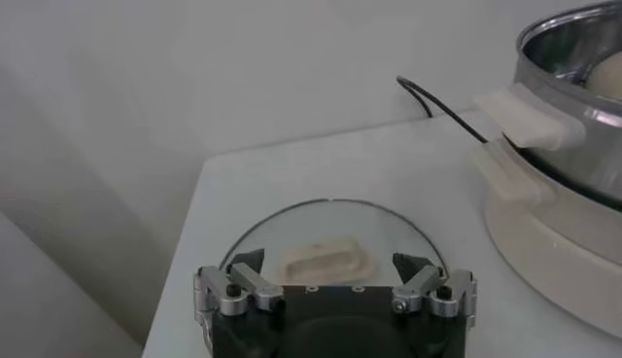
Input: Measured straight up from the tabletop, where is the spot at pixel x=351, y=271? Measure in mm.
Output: 38 mm
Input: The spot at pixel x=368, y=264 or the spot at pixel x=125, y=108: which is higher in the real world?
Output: the spot at pixel x=125, y=108
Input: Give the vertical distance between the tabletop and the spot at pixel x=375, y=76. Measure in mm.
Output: 95 mm
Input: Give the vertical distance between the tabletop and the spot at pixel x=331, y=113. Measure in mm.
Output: 42 mm
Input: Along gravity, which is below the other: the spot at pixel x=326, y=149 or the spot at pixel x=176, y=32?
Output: the spot at pixel x=326, y=149
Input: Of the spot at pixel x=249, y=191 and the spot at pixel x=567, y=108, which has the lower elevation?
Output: the spot at pixel x=249, y=191
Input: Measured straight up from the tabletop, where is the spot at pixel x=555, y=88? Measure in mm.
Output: 202 mm
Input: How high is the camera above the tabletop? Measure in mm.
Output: 329 mm
